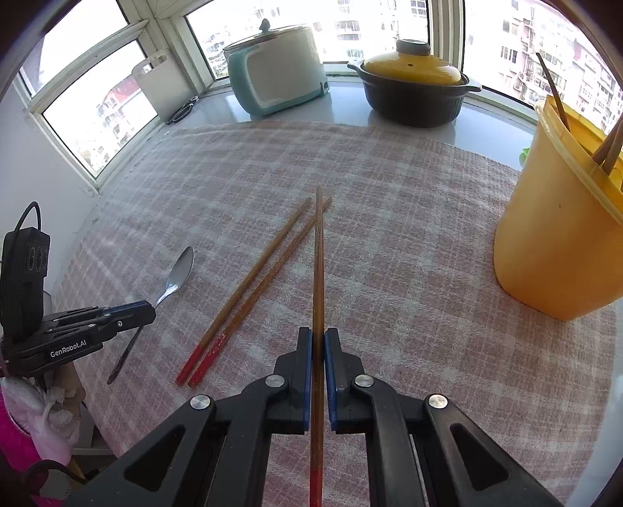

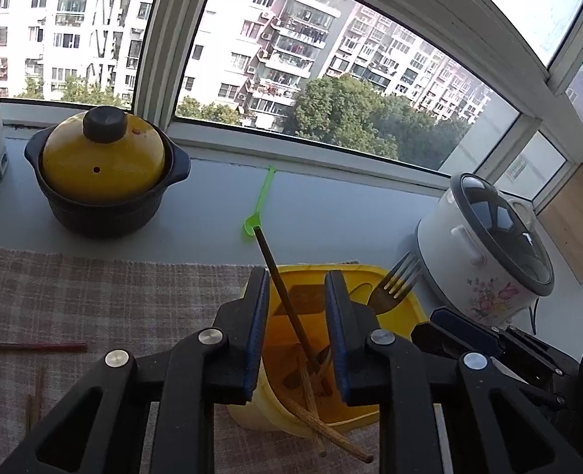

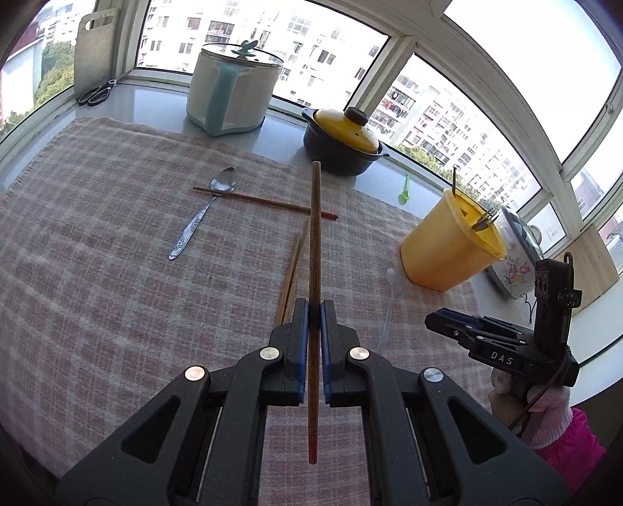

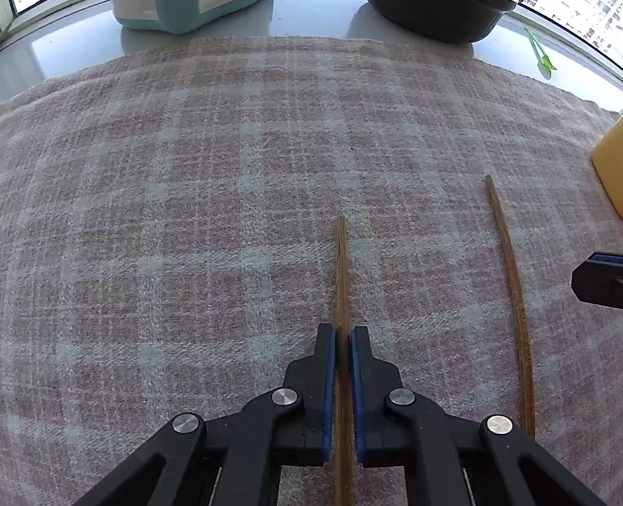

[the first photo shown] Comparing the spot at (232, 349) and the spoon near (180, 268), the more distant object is the spoon near (180, 268).
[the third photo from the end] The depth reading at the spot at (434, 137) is 65.4 centimetres.
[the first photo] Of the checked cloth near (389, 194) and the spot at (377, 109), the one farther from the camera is the spot at (377, 109).
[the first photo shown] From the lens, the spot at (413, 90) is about 20.9 centimetres away.
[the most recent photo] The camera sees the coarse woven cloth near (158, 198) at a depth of 14.3 centimetres.
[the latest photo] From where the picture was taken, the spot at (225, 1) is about 19.6 centimetres away.
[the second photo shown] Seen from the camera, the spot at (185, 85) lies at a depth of 41.2 centimetres.
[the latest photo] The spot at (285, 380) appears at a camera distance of 8.9 centimetres.
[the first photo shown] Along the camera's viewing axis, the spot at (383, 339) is 16.6 centimetres out.
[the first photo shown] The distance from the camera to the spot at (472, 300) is 16.2 centimetres.
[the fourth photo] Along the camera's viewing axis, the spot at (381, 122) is 17.8 centimetres out.
